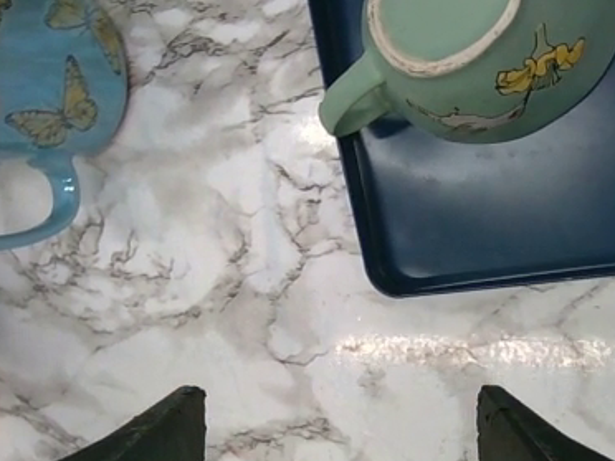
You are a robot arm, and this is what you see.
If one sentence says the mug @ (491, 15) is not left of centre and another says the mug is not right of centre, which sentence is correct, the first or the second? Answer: The first.
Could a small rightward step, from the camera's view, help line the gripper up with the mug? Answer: Yes.
